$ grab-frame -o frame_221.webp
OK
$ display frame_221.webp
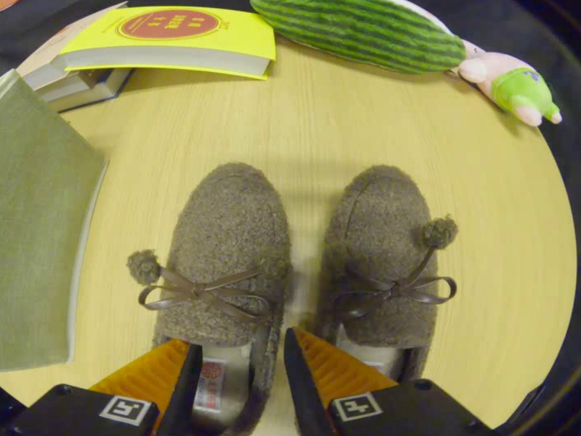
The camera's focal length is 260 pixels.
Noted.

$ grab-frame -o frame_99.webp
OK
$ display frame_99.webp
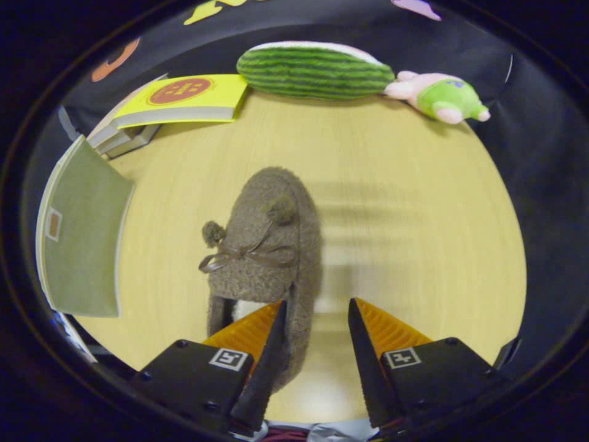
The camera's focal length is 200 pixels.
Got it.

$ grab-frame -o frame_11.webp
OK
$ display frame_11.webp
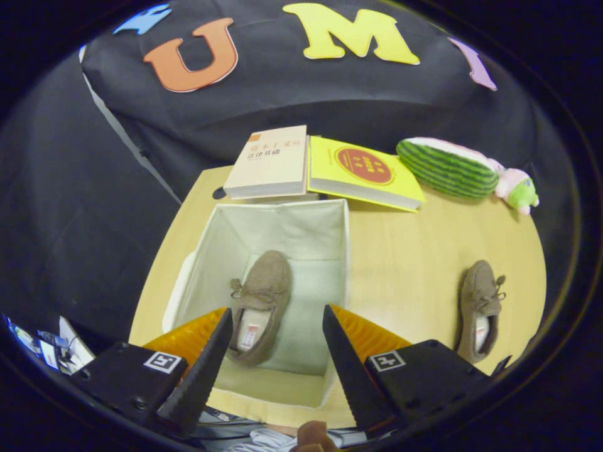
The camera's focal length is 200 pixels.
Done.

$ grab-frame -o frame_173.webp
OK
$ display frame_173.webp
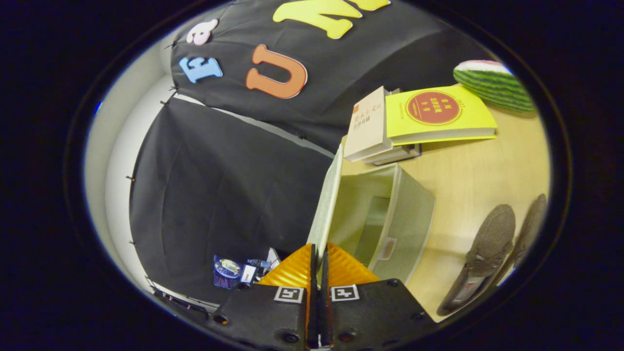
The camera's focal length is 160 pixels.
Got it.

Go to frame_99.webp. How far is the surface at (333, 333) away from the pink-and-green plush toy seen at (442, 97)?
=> 42.7 centimetres
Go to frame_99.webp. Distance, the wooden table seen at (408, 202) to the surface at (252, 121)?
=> 28.0 centimetres
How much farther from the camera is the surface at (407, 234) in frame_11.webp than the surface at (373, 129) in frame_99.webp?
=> 12.3 centimetres
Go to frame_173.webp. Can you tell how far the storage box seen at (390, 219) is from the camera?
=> 18.4 centimetres
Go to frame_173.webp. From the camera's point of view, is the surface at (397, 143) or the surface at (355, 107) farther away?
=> the surface at (355, 107)
